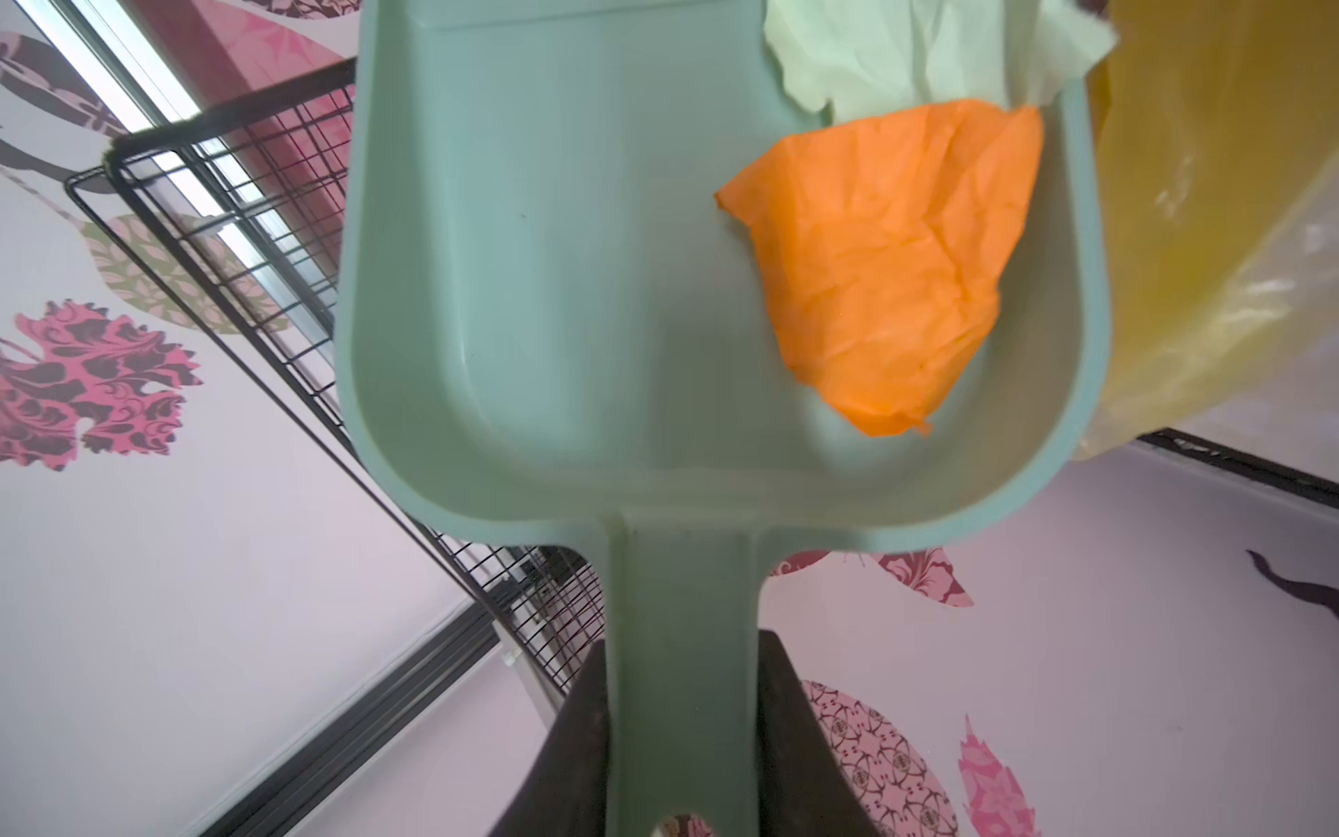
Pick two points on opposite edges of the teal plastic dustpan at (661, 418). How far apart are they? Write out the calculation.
Real span ≈ 12.9 cm
Edges: (347, 418), (1087, 418)
Span in the image = 1087 − 347 = 740 px
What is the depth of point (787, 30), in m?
0.114
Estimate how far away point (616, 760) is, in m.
0.072
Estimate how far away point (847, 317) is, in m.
0.096
